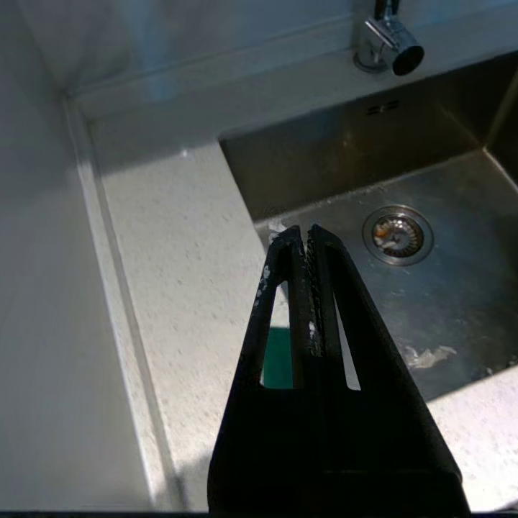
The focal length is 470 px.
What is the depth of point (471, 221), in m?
0.77
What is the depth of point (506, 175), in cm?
81.0
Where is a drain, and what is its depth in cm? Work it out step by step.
Pixel: (396, 227)
Edges: (362, 235), (432, 235)
Size in pixels = 432 - 362 = 70 px
Physical size ~ 11.4 cm
Distance = focal length * physical size / size in pixels = 470 * 11.4 / 70 = 76.5 cm
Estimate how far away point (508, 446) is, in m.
0.41
